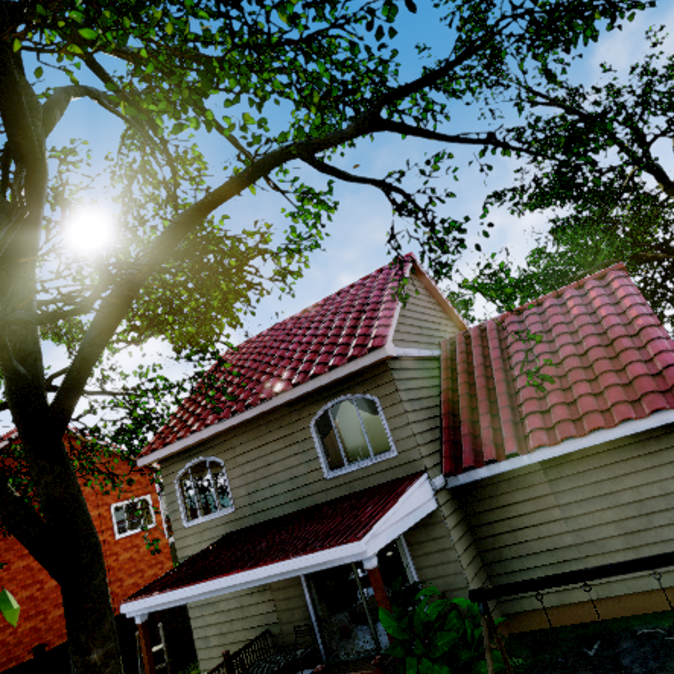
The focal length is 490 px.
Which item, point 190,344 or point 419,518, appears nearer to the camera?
point 190,344

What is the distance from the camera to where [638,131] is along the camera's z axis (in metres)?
14.3

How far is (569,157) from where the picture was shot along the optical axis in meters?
5.43

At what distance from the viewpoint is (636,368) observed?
9.66 meters

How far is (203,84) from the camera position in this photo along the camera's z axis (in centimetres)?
396

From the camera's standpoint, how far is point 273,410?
12602 millimetres

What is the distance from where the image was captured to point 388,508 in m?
8.70

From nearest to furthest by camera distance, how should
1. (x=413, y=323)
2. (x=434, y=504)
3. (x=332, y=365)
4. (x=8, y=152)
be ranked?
(x=8, y=152) → (x=434, y=504) → (x=332, y=365) → (x=413, y=323)

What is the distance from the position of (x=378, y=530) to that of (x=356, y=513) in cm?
125

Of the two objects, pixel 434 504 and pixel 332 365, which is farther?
pixel 332 365

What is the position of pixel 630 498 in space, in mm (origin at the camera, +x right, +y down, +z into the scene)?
(5646, 3070, 9496)

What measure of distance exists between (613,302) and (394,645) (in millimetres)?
8843

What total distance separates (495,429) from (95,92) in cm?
1013

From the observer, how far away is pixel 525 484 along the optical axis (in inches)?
413

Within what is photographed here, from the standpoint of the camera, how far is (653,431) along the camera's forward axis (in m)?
9.32

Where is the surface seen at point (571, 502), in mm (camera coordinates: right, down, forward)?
(4748, 3325, 10037)

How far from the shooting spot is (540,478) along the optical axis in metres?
10.3

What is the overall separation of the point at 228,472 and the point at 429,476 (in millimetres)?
5668

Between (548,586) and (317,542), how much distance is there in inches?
165

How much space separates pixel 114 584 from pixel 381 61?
2149 centimetres

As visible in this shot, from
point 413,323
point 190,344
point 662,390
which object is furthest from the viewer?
point 413,323

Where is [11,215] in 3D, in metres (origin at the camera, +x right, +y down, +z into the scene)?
(-3.53, -1.33, 5.28)

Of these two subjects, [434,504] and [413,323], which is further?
[413,323]
